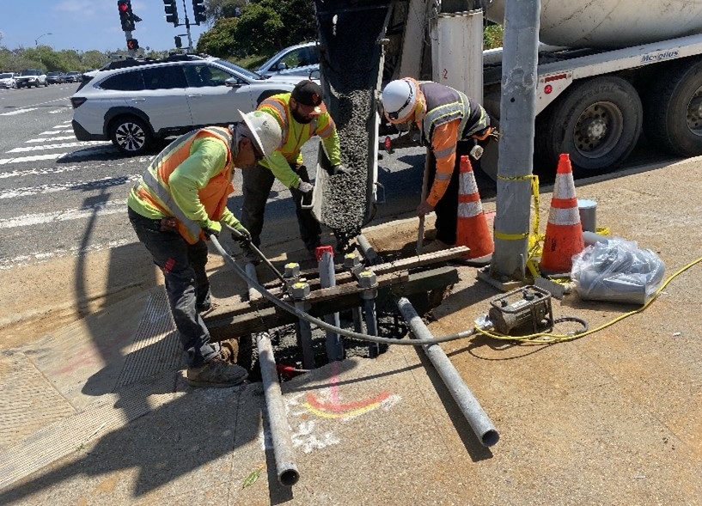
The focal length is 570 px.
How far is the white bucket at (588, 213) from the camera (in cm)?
464.5
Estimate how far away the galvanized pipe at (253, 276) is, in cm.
479.3
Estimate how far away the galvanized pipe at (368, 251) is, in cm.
493.8
